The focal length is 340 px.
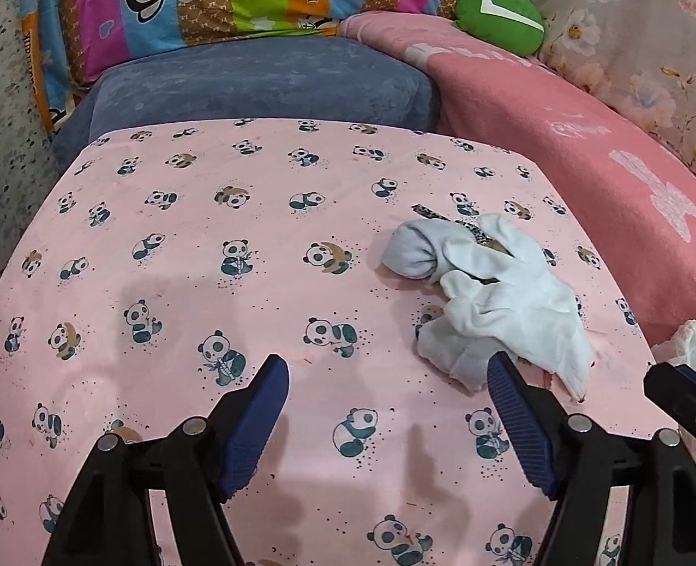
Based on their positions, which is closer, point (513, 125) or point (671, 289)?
point (671, 289)

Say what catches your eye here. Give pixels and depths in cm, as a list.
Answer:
- pink panda-print cloth (218, 250): 24.8 cm
- blue-grey cushion (273, 87): 48.2 cm

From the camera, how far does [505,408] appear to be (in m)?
0.094

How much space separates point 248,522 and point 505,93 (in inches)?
27.30

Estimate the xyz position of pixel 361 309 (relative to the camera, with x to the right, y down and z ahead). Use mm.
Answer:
(9, 18, 232)

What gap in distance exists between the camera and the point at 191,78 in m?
0.459

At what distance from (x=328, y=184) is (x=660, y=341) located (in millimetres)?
547

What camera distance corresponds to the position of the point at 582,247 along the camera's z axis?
1.024ft

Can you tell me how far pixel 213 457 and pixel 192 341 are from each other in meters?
0.147

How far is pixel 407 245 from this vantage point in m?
0.228

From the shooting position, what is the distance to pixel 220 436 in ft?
0.254

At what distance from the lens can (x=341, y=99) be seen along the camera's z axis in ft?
1.803

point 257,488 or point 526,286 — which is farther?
point 526,286

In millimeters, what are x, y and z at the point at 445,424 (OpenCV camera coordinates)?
(58, 88, 188)

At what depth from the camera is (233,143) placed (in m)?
0.345

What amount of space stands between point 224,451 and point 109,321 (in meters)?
0.192

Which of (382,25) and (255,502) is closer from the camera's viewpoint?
(255,502)

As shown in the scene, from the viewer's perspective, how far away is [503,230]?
0.696 ft
